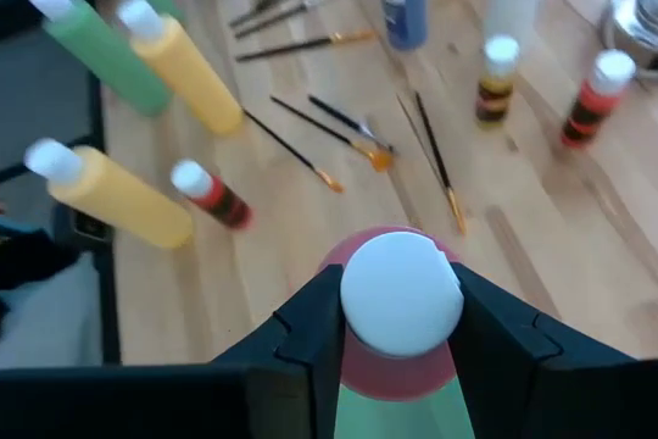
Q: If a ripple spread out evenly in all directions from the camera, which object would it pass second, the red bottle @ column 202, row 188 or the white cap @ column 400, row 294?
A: The red bottle.
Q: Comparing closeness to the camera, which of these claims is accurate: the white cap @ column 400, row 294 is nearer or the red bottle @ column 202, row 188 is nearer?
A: The white cap is nearer.
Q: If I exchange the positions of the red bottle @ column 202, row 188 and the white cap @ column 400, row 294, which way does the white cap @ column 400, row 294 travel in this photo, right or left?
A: Left.
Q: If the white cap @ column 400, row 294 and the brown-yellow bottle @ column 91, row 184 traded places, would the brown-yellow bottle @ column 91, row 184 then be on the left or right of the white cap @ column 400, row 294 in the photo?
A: Right.
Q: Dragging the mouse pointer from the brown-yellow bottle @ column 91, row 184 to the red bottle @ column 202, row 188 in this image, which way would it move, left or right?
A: Right.
